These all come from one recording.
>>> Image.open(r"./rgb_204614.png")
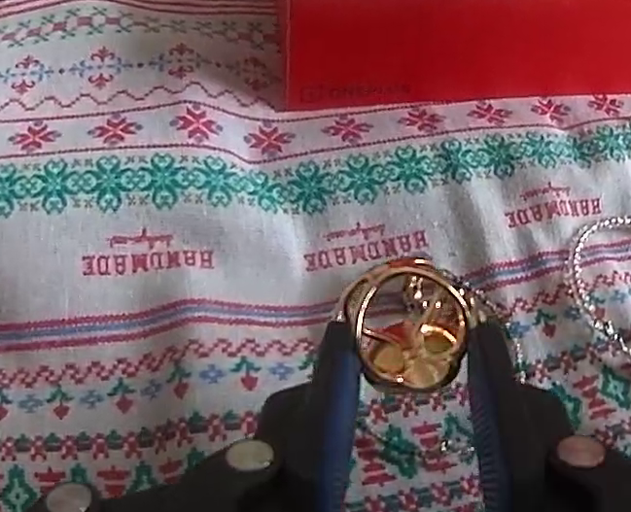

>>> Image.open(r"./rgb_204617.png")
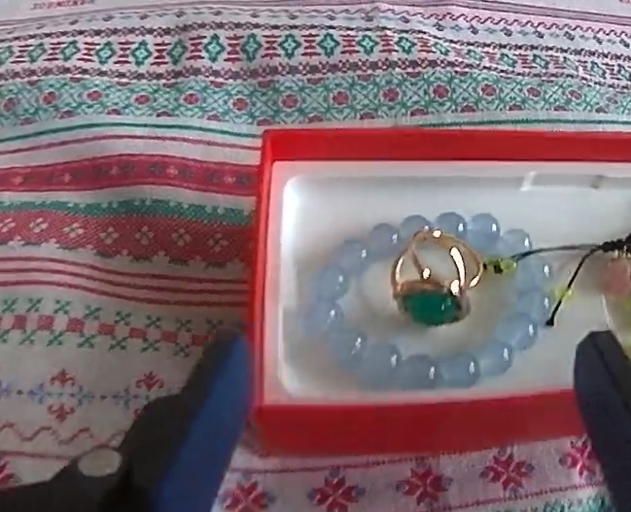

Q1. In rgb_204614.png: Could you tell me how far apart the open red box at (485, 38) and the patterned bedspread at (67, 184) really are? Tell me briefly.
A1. Estimated: 5.8 in.

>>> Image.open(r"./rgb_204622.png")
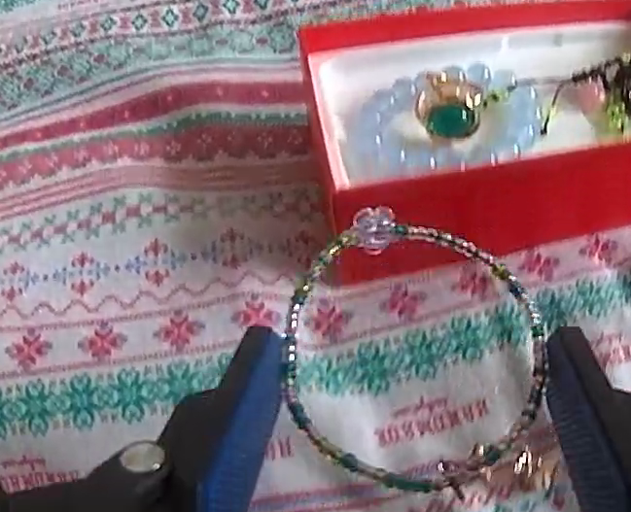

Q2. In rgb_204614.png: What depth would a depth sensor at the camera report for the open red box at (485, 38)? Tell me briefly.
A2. Looks like 7.6 in.

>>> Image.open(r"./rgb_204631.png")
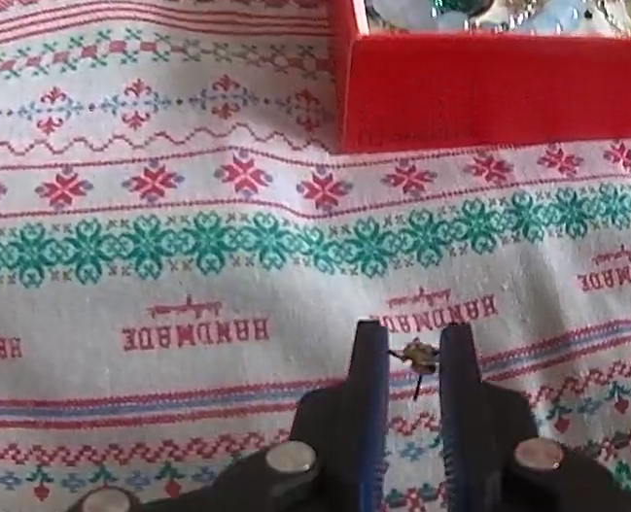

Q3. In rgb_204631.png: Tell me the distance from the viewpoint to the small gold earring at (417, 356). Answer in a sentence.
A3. The small gold earring at (417, 356) sits about 6.5 in away.

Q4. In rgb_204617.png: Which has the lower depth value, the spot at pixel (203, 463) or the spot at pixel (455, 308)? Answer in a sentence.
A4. That would be the spot at pixel (203, 463).

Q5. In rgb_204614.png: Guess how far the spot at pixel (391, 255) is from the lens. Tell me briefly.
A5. 7.5 in, roughly.

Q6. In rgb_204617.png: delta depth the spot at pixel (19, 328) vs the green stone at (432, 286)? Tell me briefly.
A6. 1.1 in farther.

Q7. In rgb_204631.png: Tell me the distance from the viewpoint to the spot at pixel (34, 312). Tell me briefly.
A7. Roughly 6.1 in from the viewpoint.

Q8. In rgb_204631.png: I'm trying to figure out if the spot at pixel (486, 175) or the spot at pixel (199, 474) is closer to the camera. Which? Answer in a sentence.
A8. The nearer one is the spot at pixel (199, 474).

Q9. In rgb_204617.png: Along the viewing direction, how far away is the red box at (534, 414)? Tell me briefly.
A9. About 6.1 in.

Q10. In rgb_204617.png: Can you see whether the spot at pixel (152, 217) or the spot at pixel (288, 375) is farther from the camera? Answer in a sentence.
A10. It would be the spot at pixel (152, 217).

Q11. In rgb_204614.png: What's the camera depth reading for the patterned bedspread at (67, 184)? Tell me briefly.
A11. Approximately 6.8 in.

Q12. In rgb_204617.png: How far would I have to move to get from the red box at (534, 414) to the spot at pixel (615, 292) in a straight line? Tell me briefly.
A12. ~2.1 in

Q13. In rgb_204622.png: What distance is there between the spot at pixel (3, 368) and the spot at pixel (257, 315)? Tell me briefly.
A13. Somewhere around 3.8 in.

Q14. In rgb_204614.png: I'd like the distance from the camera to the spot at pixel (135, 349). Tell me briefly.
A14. Maybe 6.4 in.

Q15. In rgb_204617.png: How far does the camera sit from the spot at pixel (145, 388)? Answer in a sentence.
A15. It's 7.3 in away.

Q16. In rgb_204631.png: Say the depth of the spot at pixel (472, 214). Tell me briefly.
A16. Looks like 7.3 in.

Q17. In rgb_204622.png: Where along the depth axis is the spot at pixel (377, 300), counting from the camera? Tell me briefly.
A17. Close to 8.7 in.

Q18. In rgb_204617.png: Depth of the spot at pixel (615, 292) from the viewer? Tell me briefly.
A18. About 7.0 in from the camera.

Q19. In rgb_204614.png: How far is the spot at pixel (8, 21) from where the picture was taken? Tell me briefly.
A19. Roughly 8.3 in from the viewpoint.

